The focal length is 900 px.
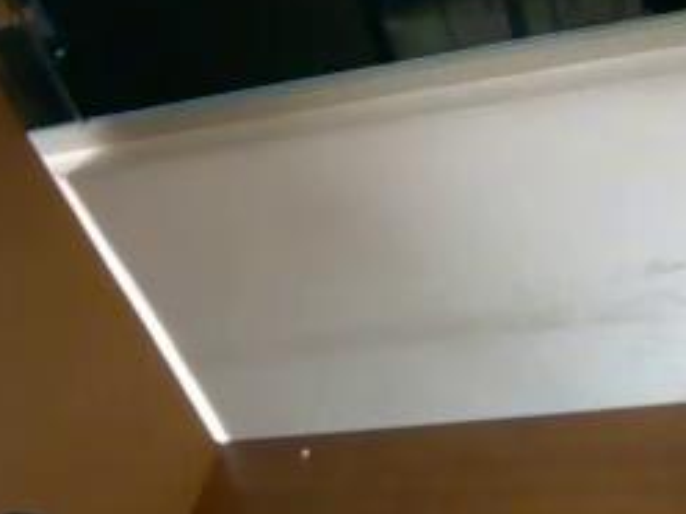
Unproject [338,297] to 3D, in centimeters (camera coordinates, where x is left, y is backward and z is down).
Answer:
(0.0, -89.2, 3.9)

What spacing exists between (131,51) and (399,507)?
1.676 feet

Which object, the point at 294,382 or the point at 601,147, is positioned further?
the point at 294,382

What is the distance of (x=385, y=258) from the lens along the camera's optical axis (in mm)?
850

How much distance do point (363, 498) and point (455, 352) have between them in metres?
0.174

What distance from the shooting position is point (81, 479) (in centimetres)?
85.6

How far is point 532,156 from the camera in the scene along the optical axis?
0.747 metres

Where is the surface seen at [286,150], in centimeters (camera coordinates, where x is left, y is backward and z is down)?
(4.6, -81.0, -9.4)

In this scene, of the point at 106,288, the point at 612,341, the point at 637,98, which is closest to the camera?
the point at 637,98

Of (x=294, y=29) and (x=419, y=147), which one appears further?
(x=294, y=29)

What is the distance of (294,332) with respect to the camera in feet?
3.074

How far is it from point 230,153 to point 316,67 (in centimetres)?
12.0

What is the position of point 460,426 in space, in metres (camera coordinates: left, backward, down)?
(-0.126, -0.949, 0.180)

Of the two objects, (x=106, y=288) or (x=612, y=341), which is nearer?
(x=612, y=341)

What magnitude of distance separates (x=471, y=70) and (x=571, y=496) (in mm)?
404

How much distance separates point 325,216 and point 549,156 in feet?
0.711

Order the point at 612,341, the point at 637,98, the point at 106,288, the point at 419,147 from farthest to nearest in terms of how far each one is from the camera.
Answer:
1. the point at 106,288
2. the point at 612,341
3. the point at 419,147
4. the point at 637,98

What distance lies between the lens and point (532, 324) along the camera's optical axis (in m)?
0.852

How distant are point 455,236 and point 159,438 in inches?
14.89

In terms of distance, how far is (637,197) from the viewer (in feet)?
2.430

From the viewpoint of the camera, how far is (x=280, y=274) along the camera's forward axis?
894mm

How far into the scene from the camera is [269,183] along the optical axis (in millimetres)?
835

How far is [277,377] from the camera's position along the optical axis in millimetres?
979
